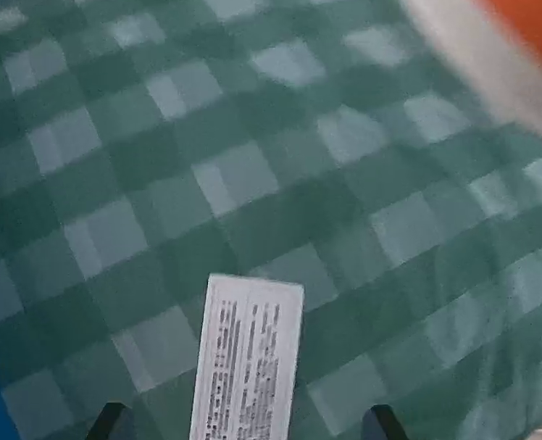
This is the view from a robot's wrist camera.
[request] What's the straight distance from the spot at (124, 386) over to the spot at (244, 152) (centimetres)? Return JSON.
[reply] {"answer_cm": 13.0}
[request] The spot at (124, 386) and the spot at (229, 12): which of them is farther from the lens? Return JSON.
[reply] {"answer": "spot at (229, 12)"}
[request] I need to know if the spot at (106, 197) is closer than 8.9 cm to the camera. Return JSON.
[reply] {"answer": false}
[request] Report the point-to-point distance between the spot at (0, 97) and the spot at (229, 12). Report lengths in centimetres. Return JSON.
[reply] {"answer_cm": 14.5}
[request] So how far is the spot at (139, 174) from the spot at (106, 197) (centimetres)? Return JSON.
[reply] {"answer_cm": 2.1}
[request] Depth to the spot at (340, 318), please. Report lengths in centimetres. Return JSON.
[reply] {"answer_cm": 21.1}
